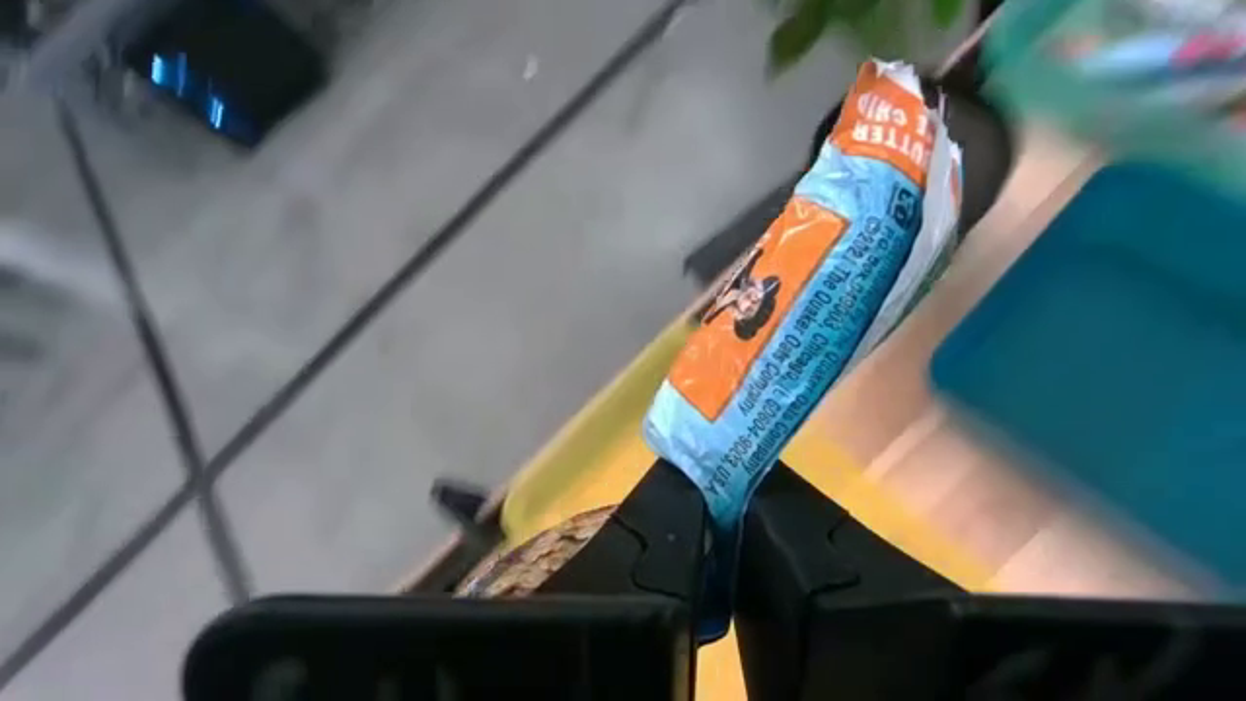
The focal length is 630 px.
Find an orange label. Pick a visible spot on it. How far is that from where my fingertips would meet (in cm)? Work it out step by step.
Where the fingertips would meet: pixel (687, 467), depth ≈ 11.0 cm
Orange label: pixel (768, 279), depth ≈ 8.6 cm
Ahead = object depth - fingertip depth = 8.6 - 11.0 = -2.4 cm
Right of the fingertips ≈ 0.9 cm
Down from the fingertips ≈ -3.0 cm
Total distance = sqrt(ahead^2 + right^2 + down^2) = sqrt((-2.4)^2 + 0.9^2 + (-3.0)^2) = 3.9 cm
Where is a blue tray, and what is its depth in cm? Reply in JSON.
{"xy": [1093, 359], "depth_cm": 41.1}
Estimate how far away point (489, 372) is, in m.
1.627
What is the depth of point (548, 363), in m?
1.579
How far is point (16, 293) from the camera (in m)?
2.470
